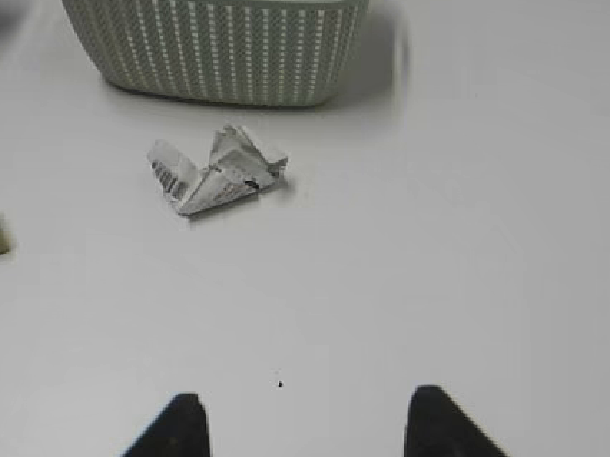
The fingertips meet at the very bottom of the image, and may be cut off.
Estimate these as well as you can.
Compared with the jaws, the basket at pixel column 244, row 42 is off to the left.
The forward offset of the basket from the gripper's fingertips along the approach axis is thirty-six centimetres.
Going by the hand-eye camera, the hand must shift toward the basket up.
